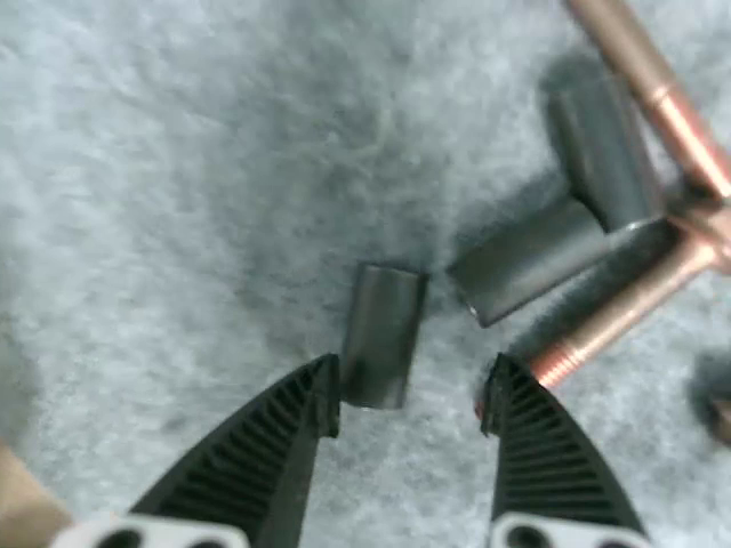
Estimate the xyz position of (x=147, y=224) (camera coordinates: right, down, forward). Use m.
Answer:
(-0.063, -0.014, 0.141)

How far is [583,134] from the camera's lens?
114mm

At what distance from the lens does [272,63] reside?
135 millimetres

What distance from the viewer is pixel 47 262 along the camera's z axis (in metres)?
0.14

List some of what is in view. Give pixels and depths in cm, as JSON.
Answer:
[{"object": "sleeves", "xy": [383, 336], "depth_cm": 12.3}, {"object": "copper bolt", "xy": [651, 71], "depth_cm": 11.6}]

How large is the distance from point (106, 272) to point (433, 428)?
0.10m

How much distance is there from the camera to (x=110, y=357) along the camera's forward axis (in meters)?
0.14

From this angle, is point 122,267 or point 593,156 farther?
point 122,267

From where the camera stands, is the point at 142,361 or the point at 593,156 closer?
the point at 593,156

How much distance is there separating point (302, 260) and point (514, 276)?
0.180ft

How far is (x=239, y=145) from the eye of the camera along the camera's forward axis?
0.14 m

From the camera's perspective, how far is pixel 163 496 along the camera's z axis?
0.08 m

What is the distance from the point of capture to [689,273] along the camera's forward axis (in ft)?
0.38

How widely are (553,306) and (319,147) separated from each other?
0.237 feet

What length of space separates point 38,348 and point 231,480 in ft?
0.31

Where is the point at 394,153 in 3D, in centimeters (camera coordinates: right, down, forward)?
(0.4, -3.1, 13.2)

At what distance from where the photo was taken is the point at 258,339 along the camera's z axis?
139 mm
